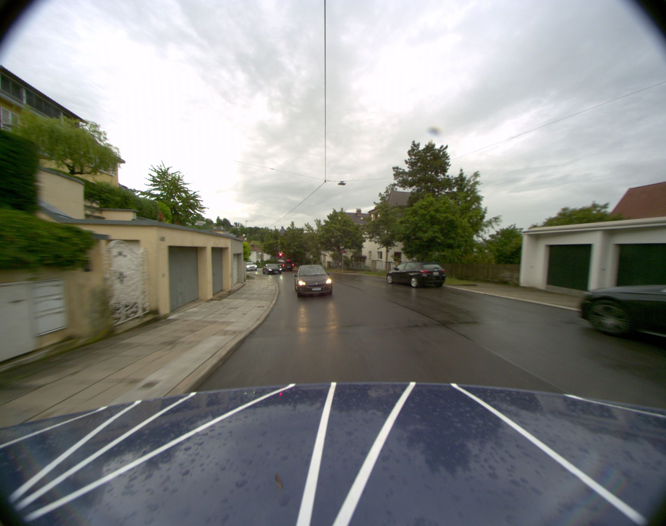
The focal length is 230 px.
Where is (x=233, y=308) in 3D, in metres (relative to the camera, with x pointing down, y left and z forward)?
(1.60, 3.74, 8.69)

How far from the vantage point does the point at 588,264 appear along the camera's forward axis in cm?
1056

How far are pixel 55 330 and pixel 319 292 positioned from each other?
777 cm

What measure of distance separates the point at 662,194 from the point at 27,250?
35.7 meters

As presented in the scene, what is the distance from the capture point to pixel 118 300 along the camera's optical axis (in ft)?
18.6

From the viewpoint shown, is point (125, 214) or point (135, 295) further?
point (125, 214)

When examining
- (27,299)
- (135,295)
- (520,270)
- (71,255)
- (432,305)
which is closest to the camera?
(27,299)

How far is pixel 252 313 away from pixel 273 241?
43.0 m

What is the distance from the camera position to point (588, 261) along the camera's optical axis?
1053 centimetres

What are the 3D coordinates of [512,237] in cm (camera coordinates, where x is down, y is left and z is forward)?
(-294, -1848, 2430)

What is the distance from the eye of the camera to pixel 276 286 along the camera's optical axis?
55.4 feet

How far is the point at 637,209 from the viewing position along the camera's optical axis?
20.4m

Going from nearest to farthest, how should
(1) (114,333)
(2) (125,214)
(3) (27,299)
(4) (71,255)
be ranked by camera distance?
(3) (27,299), (4) (71,255), (1) (114,333), (2) (125,214)

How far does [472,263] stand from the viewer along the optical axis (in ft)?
55.7

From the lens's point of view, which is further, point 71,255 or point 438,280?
point 438,280

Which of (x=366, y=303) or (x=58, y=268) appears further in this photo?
(x=366, y=303)

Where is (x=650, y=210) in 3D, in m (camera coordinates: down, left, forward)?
(-4.56, -26.37, 19.52)

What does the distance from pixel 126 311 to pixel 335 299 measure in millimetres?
6935

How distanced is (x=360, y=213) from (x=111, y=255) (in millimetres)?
49280

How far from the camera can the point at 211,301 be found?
9.45m

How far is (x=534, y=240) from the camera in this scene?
1293cm

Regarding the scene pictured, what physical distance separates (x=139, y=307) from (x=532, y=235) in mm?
17232

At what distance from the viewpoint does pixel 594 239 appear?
10.0m
